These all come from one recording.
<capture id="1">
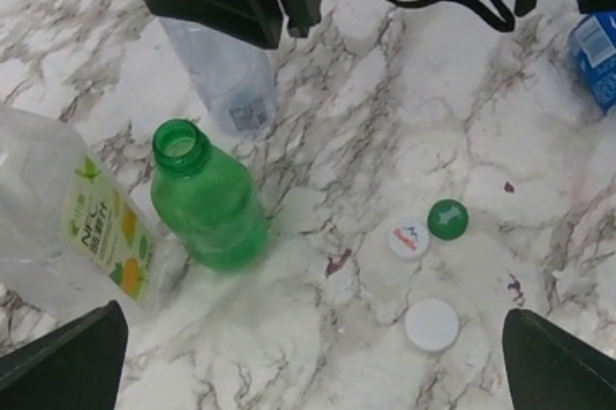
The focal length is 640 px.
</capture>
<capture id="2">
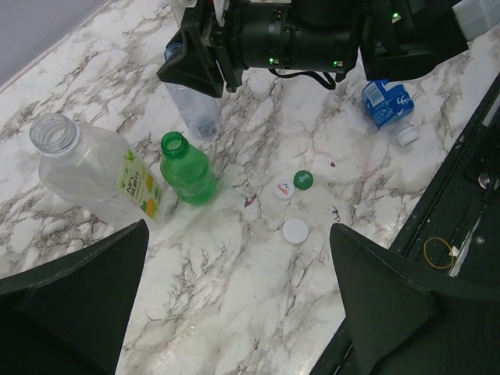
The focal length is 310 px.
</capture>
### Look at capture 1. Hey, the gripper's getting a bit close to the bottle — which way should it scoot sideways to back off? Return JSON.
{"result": "right"}

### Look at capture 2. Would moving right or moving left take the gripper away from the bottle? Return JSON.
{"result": "right"}

